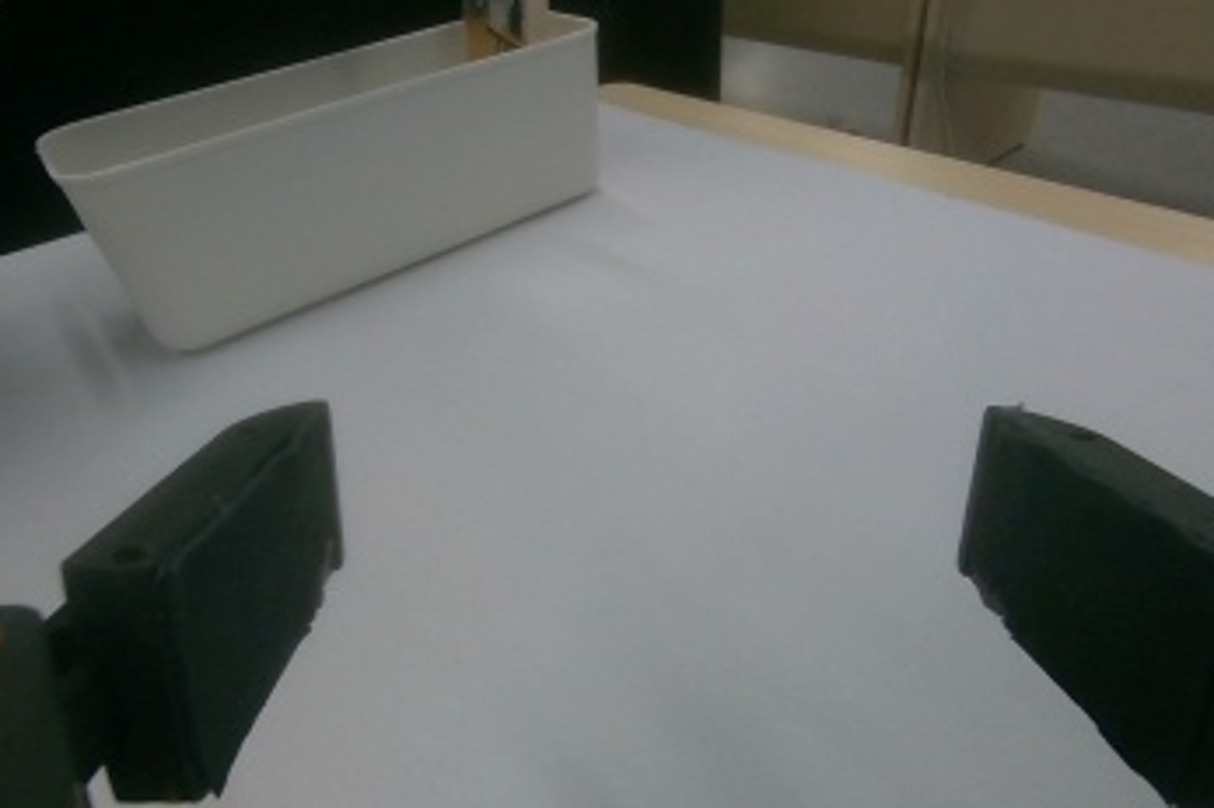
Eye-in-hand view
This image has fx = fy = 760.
Q1. Estimate the actual length of the white bin seen at (x=264, y=187). Answer in metres. Digits only.
A1. 0.257

Q2. Could you estimate how far the white bin seen at (x=264, y=187) is from the camera, in metres? Digits only.
A2. 0.342

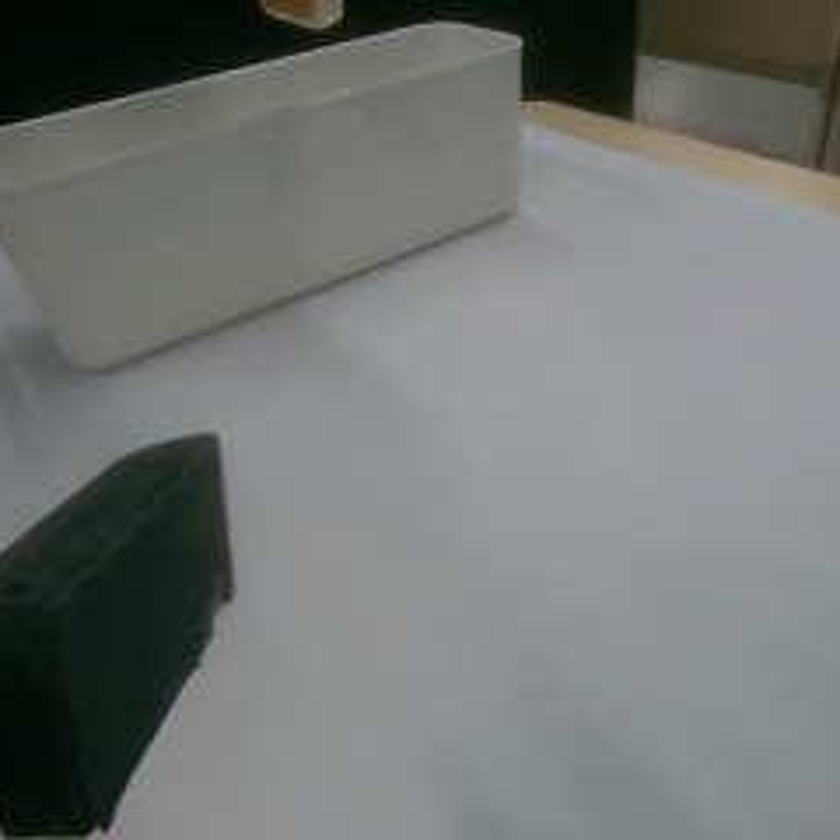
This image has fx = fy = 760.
Q3. Could you estimate how far the white bin seen at (x=190, y=201) is from the camera, in metres? Digits only.
A3. 0.335

